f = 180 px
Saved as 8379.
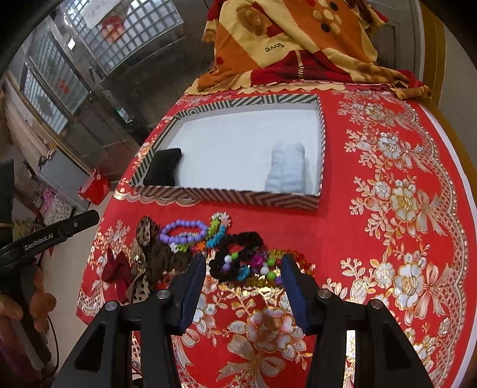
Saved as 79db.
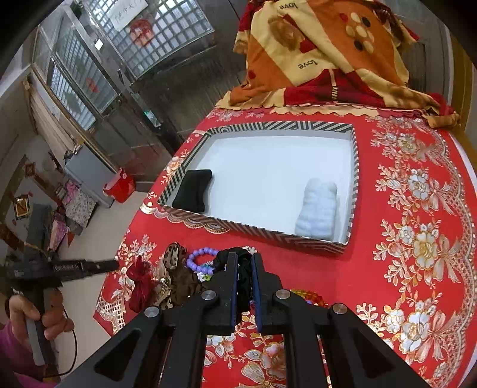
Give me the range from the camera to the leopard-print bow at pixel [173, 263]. Around 24.4 centimetres.
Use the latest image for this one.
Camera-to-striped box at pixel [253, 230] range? 23.2 centimetres.
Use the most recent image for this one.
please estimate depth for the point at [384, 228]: It's about 18.8 centimetres away.
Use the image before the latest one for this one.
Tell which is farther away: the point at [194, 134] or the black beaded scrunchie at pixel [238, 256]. The point at [194, 134], by depth.
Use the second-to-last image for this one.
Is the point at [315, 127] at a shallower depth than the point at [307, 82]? yes
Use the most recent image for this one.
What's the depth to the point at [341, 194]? 23.7 centimetres from the camera.
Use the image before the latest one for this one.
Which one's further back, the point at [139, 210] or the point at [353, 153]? The point at [139, 210] is the farther one.
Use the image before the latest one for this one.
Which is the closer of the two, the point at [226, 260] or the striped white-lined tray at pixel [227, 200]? Pretty sure it's the point at [226, 260].
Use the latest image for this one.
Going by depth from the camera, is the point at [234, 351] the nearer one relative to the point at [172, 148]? yes
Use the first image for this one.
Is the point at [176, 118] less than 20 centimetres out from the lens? no
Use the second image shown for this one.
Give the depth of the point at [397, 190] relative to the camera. I'd say 20.4 centimetres.
